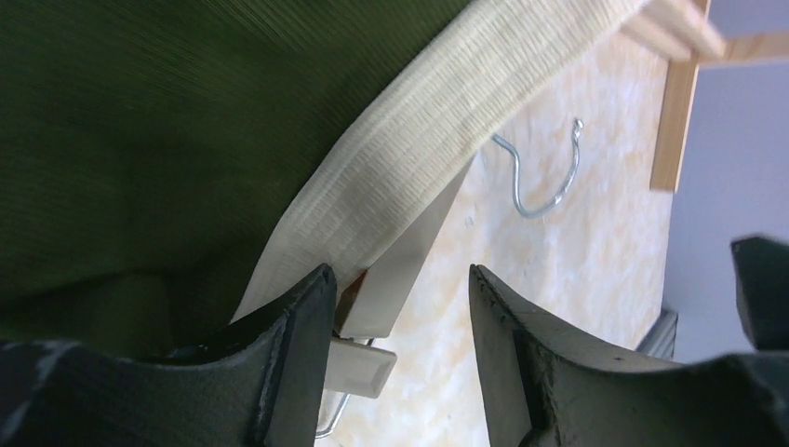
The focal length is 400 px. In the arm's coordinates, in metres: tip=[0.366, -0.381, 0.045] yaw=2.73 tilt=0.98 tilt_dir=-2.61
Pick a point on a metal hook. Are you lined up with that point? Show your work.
Metal hook: pixel (529, 214)
Going straight down, the gripper lands at: (391, 272)
Gap right in the image ≈ 0.144 m
Gap up in the image ≈ 0.010 m
Image right, in the arm's axes = (cos(yaw), sin(yaw)) = (cos(2.73), sin(2.73)) = (-0.916, 0.400)
Image up, in the arm's axes = (-sin(yaw), cos(yaw)) = (-0.400, -0.916)
Move = gap right · image right + gap up · image up = 0.144 · (-0.916, 0.400) + 0.010 · (-0.400, -0.916) = (-0.136, 0.048) m
New position = tip + move = (0.366, -0.381) + (-0.136, 0.048) = (0.230, -0.333) m
Length of the move = √((-0.136)² + 0.048²) = 0.144 m
Lined up (within 0.02 m)? 0.144 ≥ 0.02, so no
